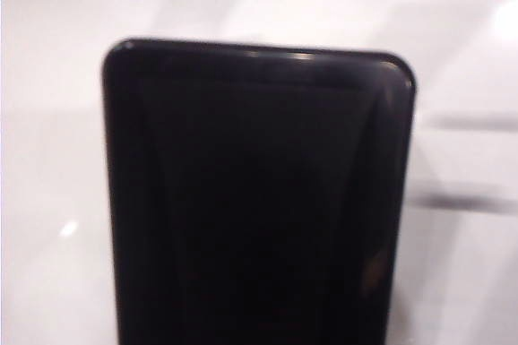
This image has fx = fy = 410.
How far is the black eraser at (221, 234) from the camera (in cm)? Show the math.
Real size ≈ 5.2 cm
Opposite edges: (112, 234), (397, 234)
Apparent size = 397 - 112 = 285 px
Depth = focal length · real size / apparent size = 410 · 5.2 / 285 = 7.5 cm
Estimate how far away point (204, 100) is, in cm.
7.0
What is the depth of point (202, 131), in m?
0.071
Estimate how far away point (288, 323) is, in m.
0.080
